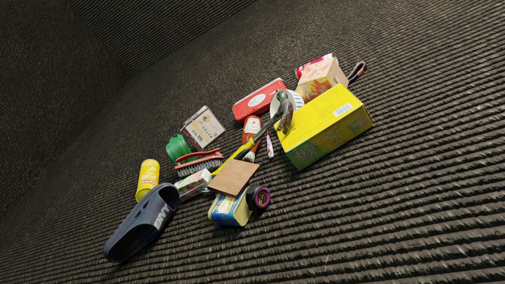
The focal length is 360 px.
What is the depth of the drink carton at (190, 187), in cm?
106.4
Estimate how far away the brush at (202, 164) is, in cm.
109.8
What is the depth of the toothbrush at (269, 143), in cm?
105.1
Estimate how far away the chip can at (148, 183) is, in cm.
126.3
